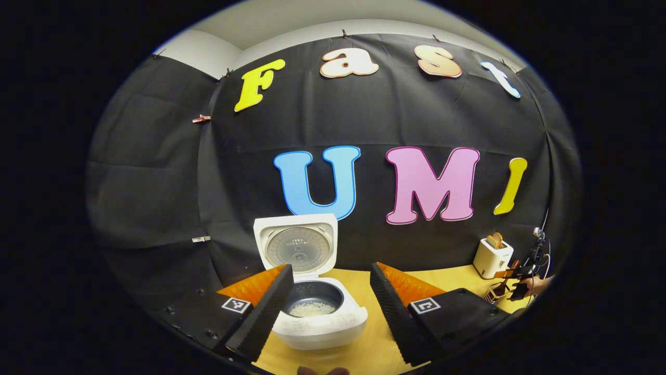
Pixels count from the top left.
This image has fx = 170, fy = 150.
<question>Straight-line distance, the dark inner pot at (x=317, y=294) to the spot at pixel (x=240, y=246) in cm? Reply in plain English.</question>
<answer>The distance of the dark inner pot at (x=317, y=294) from the spot at pixel (x=240, y=246) is about 55.4 centimeters.</answer>
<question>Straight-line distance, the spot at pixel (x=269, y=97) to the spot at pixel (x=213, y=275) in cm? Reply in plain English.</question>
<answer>The distance of the spot at pixel (x=269, y=97) from the spot at pixel (x=213, y=275) is about 107.6 centimeters.</answer>
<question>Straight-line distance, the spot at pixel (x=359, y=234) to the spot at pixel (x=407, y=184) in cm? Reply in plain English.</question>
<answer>The distance of the spot at pixel (x=359, y=234) from the spot at pixel (x=407, y=184) is about 28.9 centimeters.</answer>
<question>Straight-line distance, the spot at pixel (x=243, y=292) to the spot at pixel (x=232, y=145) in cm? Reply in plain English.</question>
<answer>The distance of the spot at pixel (x=243, y=292) from the spot at pixel (x=232, y=145) is about 82.0 centimeters.</answer>
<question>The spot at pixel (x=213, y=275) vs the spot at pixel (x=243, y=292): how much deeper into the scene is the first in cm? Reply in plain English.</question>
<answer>The distance from the camera to the spot at pixel (x=213, y=275) exceeds that to the spot at pixel (x=243, y=292) by 55.5 centimeters.</answer>
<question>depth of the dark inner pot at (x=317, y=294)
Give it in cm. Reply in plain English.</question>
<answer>The distance between the lens and the dark inner pot at (x=317, y=294) is 48.4 centimeters.</answer>
